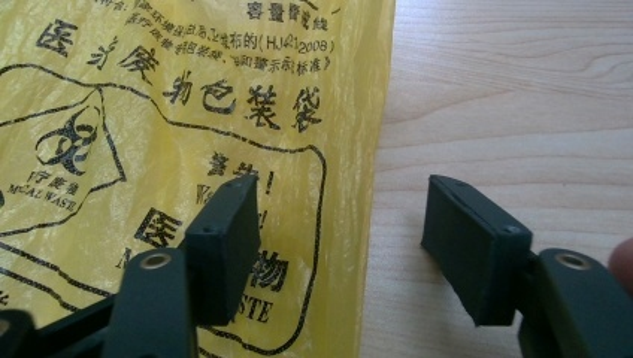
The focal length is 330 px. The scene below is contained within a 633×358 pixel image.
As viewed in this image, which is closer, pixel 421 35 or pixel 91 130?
pixel 91 130

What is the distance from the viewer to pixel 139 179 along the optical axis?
0.119m

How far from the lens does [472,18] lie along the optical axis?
0.538ft

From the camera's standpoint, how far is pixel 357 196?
118 mm

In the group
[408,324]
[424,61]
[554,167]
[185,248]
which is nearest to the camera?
[185,248]

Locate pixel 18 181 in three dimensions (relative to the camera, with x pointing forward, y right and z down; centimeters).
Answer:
(12.1, -11.1, 0.0)

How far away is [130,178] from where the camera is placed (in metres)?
0.119

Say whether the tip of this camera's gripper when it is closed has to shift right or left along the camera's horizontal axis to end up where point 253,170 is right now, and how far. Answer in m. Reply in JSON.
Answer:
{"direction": "left", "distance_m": 0.033}

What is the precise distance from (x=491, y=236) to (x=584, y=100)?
0.374ft

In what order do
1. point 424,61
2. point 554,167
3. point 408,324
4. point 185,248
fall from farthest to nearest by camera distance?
point 424,61, point 554,167, point 408,324, point 185,248

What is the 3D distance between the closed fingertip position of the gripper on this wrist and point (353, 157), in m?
0.022

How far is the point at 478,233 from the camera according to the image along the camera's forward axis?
72 millimetres

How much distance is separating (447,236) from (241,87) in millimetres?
102

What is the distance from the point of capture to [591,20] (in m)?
0.161

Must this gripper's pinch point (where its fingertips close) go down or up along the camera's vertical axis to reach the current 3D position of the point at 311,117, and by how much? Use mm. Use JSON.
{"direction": "up", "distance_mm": 34}

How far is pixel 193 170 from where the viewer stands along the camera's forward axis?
0.405ft

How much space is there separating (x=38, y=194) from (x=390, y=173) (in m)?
0.131

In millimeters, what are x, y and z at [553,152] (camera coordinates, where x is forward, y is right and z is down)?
(125, 93, -11)

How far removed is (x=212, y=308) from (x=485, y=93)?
13.6cm

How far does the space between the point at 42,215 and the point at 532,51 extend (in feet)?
0.709

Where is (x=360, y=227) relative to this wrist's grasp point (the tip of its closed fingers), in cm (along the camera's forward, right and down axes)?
(0.1, 0.7, 0.8)

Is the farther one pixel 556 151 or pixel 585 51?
pixel 585 51

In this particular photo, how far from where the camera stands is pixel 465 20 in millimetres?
163

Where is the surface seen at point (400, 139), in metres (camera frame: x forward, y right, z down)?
(0.130, 0.034, -0.016)

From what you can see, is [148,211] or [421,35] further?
[421,35]

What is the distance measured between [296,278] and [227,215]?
4.3 centimetres

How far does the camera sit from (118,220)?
113 millimetres
